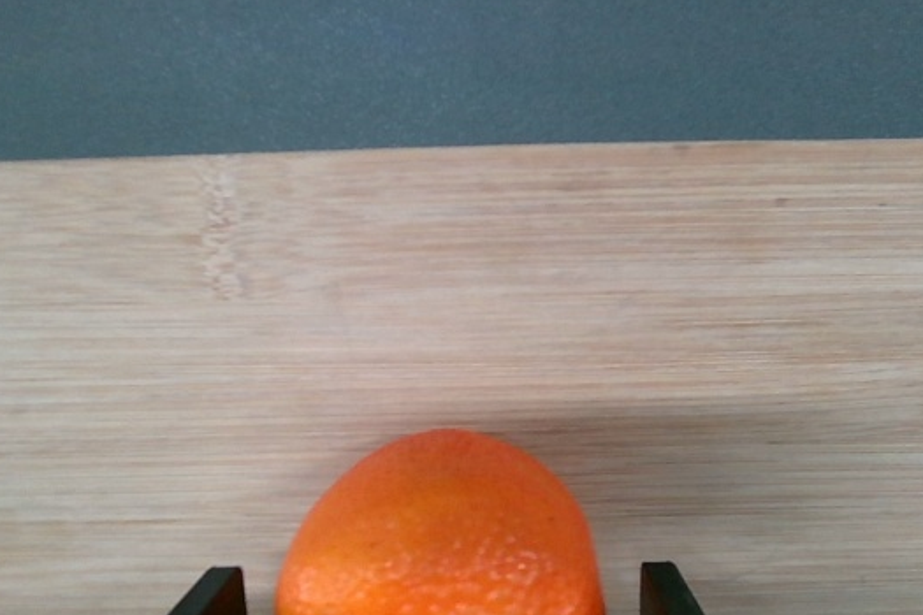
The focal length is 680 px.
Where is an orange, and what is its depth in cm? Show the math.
Location: (442, 603)
Opposite edges: (276, 597), (602, 597)
Apparent size = 602 − 276 = 326 px
Actual size ≈ 6.1 cm
Distance from the camera = focal length × actual size ÷ apparent size = 680 × 6.1 ÷ 326 = 12.7 cm
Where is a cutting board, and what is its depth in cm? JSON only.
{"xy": [770, 348], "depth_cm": 16.5}
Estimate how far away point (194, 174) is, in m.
0.163
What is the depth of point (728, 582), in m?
0.173
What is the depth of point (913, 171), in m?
0.160
